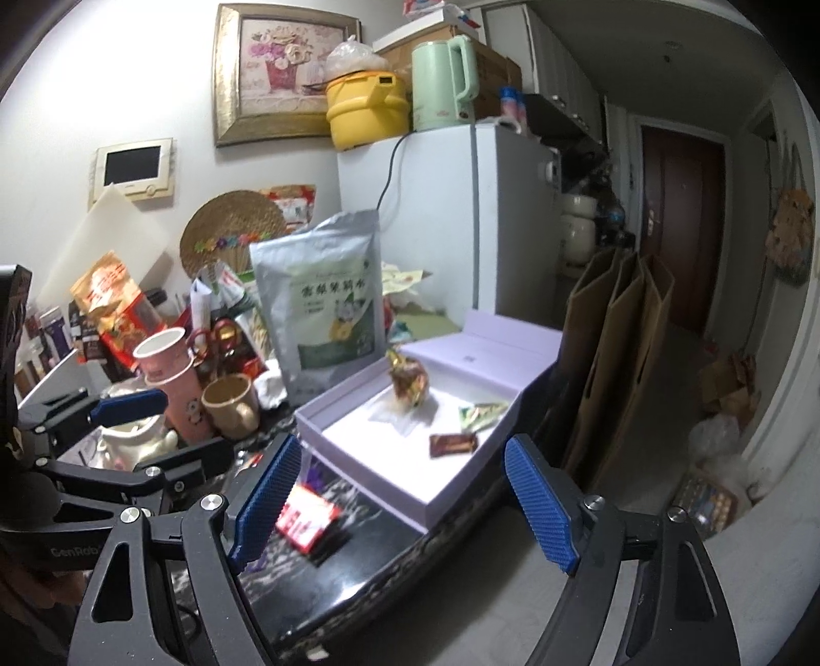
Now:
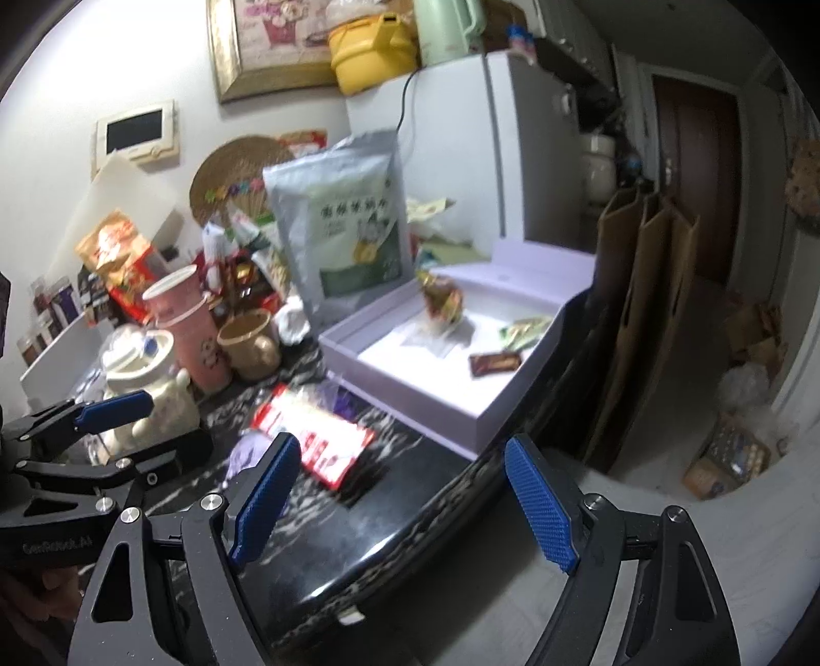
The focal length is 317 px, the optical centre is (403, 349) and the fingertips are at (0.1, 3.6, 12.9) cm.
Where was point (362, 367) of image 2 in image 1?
[331, 446]
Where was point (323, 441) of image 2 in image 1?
[296, 511]
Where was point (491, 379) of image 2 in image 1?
[447, 460]
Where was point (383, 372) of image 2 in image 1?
[348, 454]
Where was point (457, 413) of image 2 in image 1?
[410, 497]
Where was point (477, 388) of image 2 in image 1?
[434, 468]
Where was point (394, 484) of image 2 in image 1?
[356, 549]
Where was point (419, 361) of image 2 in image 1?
[384, 440]
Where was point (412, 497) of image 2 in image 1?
[371, 561]
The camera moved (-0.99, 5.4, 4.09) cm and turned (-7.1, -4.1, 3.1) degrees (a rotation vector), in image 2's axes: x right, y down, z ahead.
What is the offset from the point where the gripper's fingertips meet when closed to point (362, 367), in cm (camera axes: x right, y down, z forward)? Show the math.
Same point in image 1: (331, 446)
Lens distortion: too large to triangulate
Estimated depth ≈ 32.5 cm
Right of the camera = (x - centre x) · depth / focal length = (362 - 403) · 32.5 / 317 = -4.2 cm
Down from the camera = (y - centre y) · depth / focal length = (367 - 349) · 32.5 / 317 = 1.8 cm
Offset = (right, down, depth) - fingertips = (-4.2, 1.8, 32.5) - (0.1, 3.6, 12.9) = (-4.3, -1.8, 19.6) cm
Between the fingers? no
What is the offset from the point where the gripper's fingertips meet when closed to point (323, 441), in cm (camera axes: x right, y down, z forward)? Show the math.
Same point in image 1: (296, 511)
Lens distortion: too large to triangulate
Estimated depth ≈ 26.5 cm
Right of the camera ≈ -7.1 cm
Down from the camera ≈ 8.1 cm
Offset = (right, down, depth) - fingertips = (-7.1, 8.1, 26.5) - (0.1, 3.6, 12.9) = (-7.2, 4.5, 13.6) cm
Between the fingers? no
